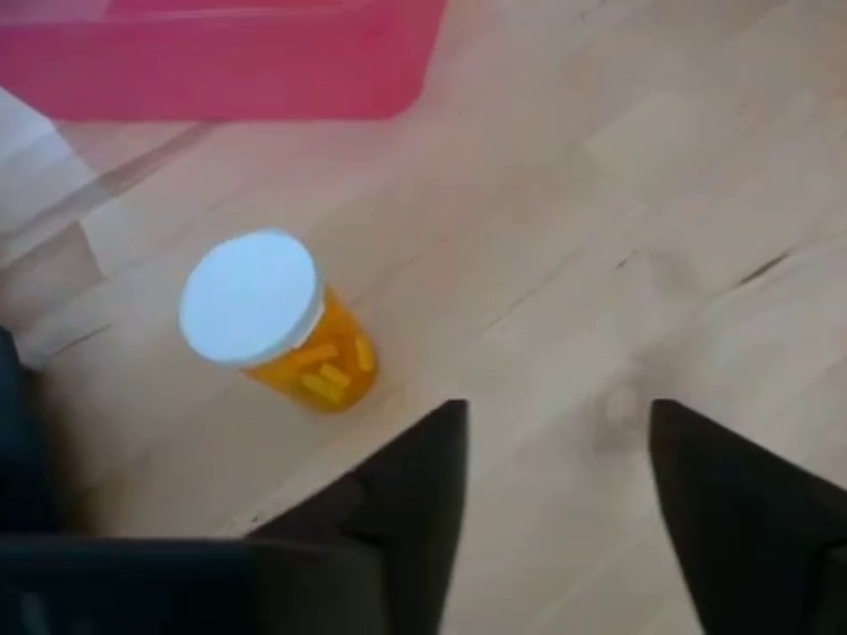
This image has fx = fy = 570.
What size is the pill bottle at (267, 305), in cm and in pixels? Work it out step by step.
Actual size: about 6.9 cm
Endpoints: (193, 271), (374, 355)
Size in the image = sqrt((374 - 193)^2 + (355 - 271)^2) = 200 px
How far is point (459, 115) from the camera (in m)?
0.278
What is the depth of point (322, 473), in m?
0.210
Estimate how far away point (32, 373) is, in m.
0.251
